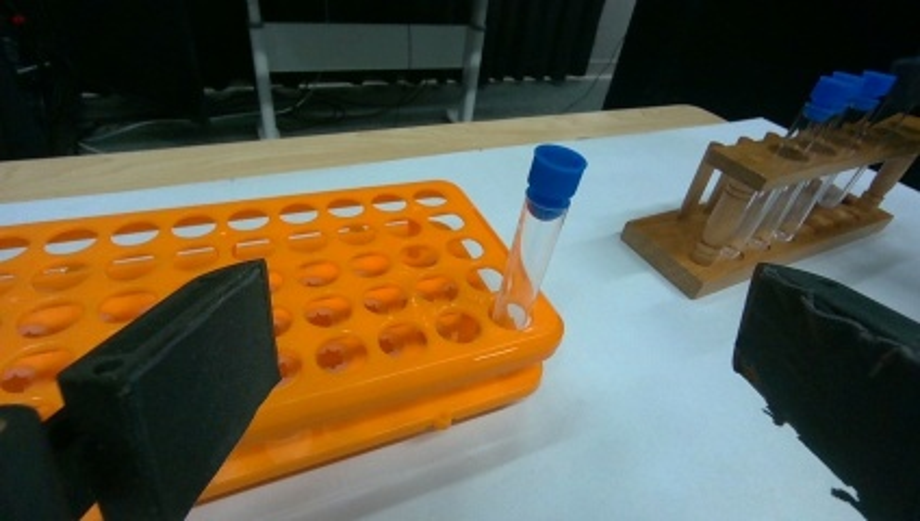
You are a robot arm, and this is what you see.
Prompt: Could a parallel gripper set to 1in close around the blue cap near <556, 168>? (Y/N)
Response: Y.

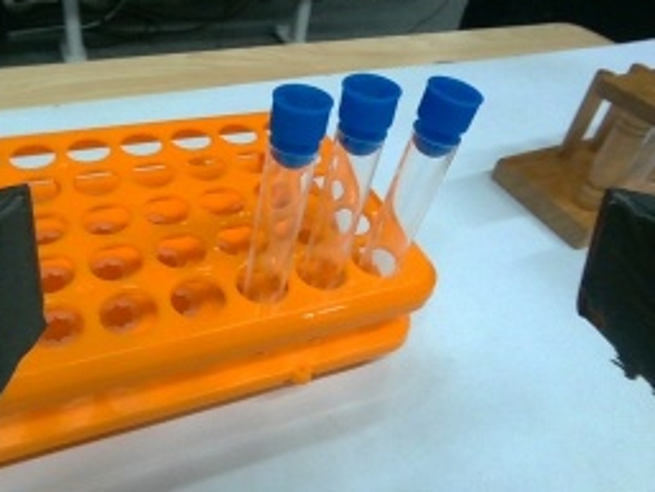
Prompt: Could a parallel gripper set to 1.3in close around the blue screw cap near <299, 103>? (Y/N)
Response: Y.

